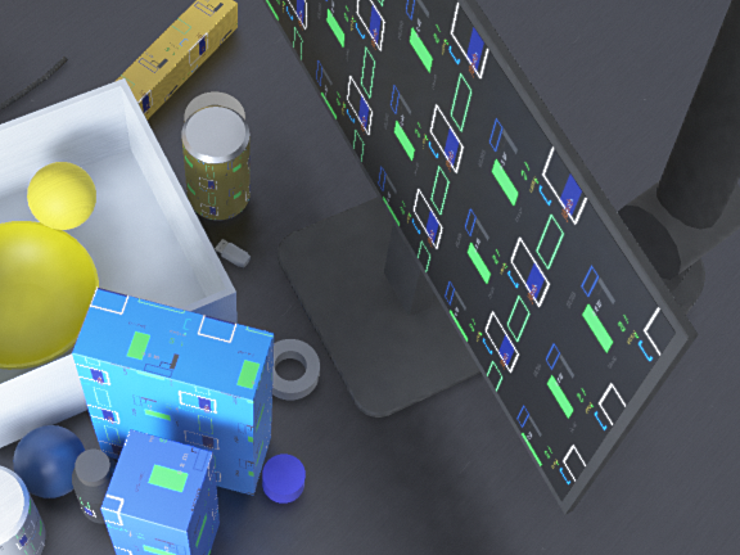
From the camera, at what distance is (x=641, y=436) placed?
4.419 feet

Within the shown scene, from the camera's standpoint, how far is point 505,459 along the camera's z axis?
1.325 meters

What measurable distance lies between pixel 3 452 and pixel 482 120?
598mm

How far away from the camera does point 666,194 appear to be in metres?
1.244

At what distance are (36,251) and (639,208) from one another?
59.3 cm

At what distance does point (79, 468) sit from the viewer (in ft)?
3.875

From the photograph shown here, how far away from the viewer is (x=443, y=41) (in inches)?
38.94

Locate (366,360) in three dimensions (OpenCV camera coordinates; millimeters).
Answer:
(-3, 82, 1350)

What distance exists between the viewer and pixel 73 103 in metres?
1.329

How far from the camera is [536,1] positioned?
5.176ft

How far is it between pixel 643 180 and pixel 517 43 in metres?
0.217

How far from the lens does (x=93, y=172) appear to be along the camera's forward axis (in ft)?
4.691

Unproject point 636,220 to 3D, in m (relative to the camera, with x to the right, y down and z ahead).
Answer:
(0.249, -0.053, 1.281)

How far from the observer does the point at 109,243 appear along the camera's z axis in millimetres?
1394

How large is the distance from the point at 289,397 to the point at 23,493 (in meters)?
0.284

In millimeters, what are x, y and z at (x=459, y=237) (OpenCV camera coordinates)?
(73, -33, 1121)
